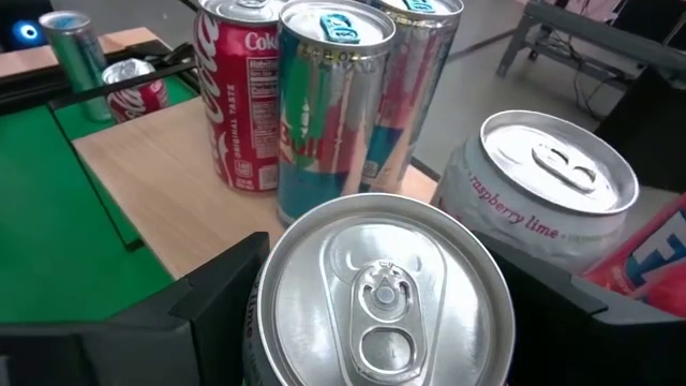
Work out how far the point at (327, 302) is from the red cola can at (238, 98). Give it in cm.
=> 14.6 cm
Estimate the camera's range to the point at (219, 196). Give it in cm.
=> 24.6 cm
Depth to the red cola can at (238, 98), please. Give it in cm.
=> 18.7 cm
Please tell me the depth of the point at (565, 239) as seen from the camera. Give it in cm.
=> 11.0 cm
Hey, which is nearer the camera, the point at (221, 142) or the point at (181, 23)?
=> The point at (221, 142)
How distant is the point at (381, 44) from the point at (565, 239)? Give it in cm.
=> 9.8 cm
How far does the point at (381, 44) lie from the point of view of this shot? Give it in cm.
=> 14.2 cm
